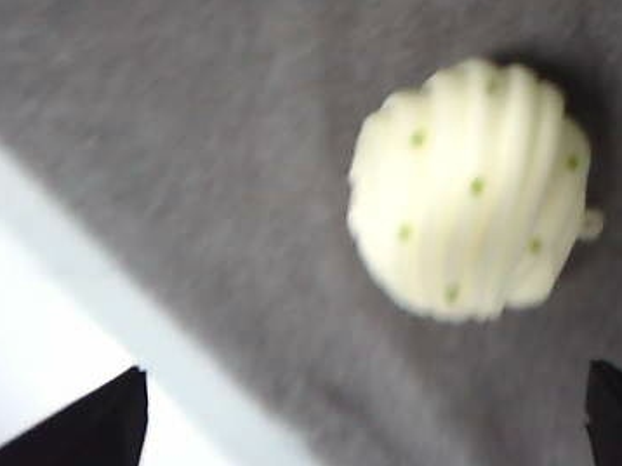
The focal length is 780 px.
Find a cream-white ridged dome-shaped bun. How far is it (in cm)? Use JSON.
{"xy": [469, 162], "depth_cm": 16.9}
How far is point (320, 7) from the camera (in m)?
0.200
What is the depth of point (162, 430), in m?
0.223
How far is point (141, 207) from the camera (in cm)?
21.9
